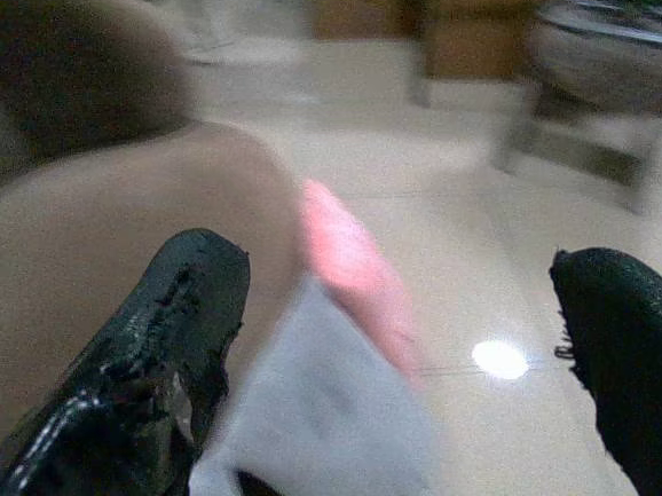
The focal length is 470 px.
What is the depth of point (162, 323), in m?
0.066
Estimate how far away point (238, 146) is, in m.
0.844
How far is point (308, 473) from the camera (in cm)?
53.3
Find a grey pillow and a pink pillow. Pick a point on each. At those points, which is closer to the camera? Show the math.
Grey pillow: at (321, 416), depth ≈ 54.9 cm
Pink pillow: at (348, 272), depth ≈ 66.7 cm
Comparison: 54.9 < 66.7
Closer: grey pillow
